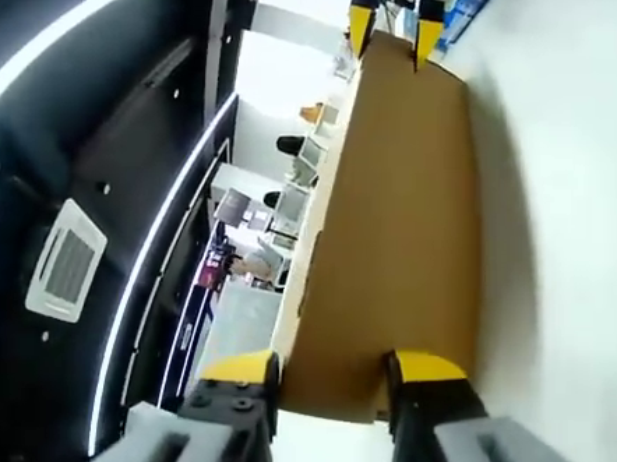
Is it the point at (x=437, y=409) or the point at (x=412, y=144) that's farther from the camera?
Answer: The point at (x=412, y=144).
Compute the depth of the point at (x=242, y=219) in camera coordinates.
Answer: 3.85 m.
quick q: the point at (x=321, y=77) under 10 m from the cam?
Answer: Yes.
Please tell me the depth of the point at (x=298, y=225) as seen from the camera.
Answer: 3.41 m.
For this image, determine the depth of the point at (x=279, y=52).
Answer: 4.49 m.
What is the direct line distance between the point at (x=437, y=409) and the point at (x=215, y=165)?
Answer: 6.10 m.
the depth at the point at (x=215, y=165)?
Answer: 5.68 m.
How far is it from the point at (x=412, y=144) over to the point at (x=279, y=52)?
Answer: 5.35 m.
